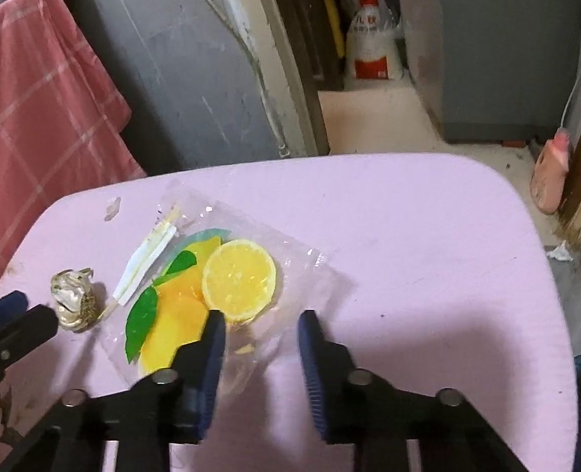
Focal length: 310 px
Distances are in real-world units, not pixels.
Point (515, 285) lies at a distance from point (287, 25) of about 18.8 inches.
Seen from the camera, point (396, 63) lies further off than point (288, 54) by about 27.2 inches.
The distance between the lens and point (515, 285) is 4.3 inches.
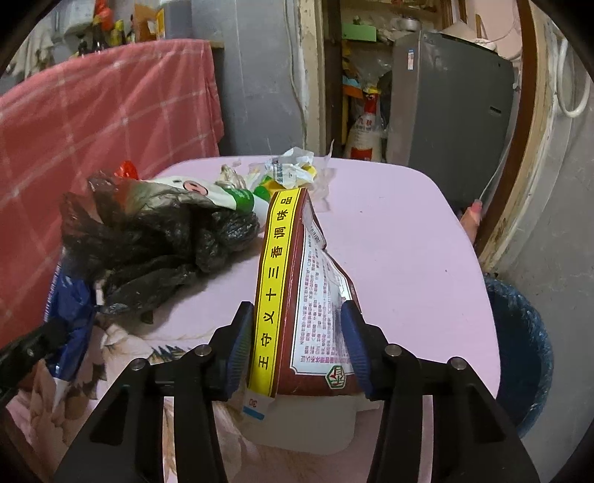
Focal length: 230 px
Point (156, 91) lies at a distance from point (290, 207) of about 15.1 inches.
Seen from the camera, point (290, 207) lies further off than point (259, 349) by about 1.3 inches.
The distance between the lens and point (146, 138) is 11.9 inches.
